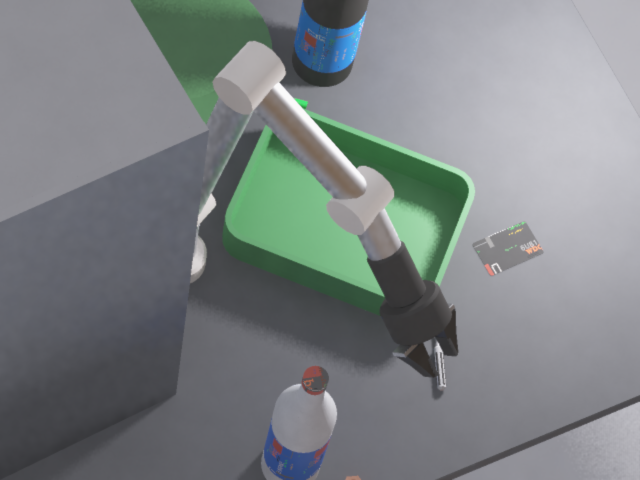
The distance from the card at pixel x=507, y=248 to the bin at pixel x=305, y=236 is 0.3 m.
The distance from the bottle at pixel x=300, y=429 to the screwdriver at pixel x=440, y=367 is 0.3 m.
The distance from point x=163, y=392 to point x=184, y=181 is 0.6 m.
The distance from point x=359, y=252 to point x=272, y=9 is 0.4 m.
